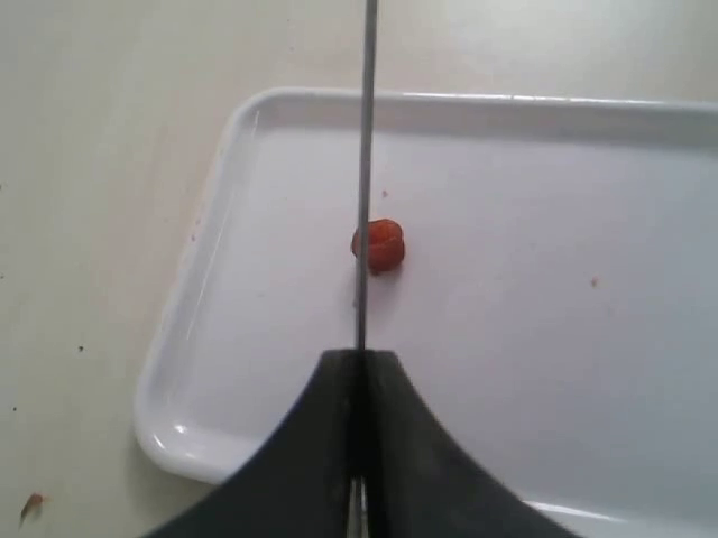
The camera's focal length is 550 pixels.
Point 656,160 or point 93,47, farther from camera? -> point 93,47
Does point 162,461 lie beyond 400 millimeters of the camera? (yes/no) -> no
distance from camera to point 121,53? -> ~346 millimeters
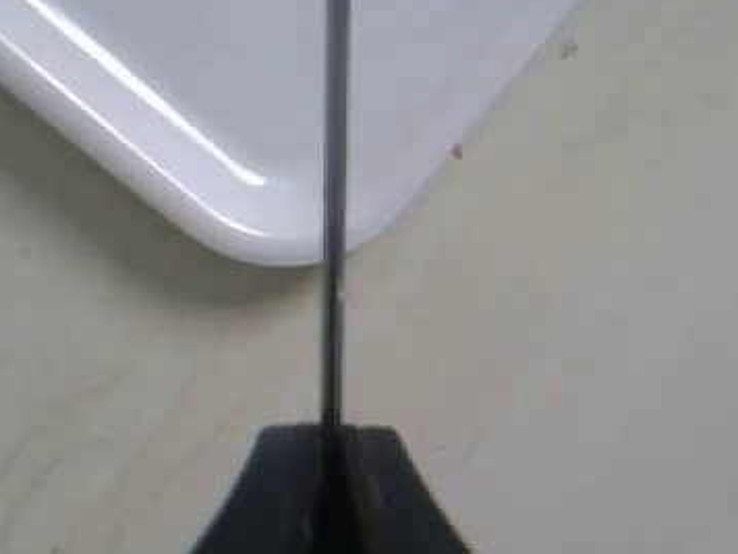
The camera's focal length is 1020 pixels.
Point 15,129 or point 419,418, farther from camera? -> point 419,418
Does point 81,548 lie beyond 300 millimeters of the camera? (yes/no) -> no
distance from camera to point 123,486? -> ~204 millimeters
